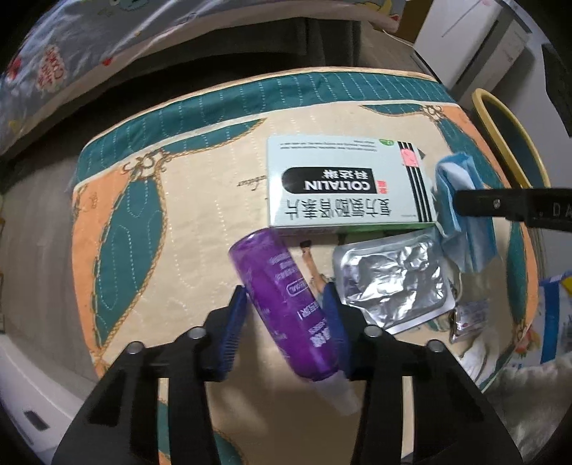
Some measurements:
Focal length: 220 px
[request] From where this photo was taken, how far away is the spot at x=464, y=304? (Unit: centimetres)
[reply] 13.3 centimetres
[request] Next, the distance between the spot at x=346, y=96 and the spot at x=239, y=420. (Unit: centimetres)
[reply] 30.0 centimetres
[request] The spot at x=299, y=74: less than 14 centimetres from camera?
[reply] no
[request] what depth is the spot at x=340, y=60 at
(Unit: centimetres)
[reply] 34.7 centimetres
